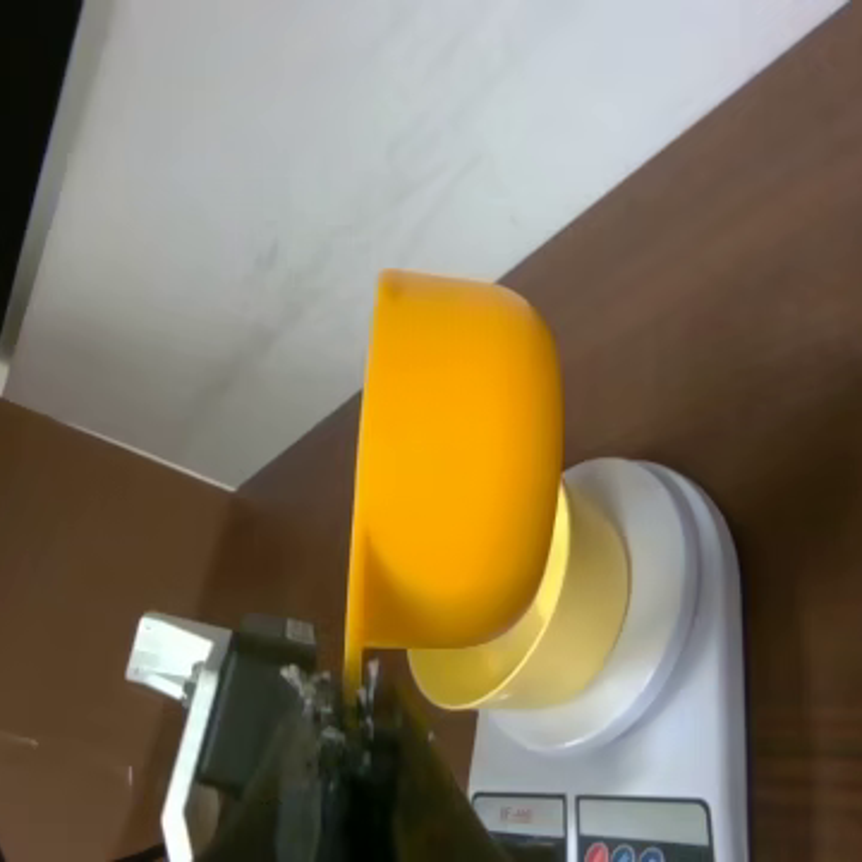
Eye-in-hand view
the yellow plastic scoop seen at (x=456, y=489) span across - 0.028 m
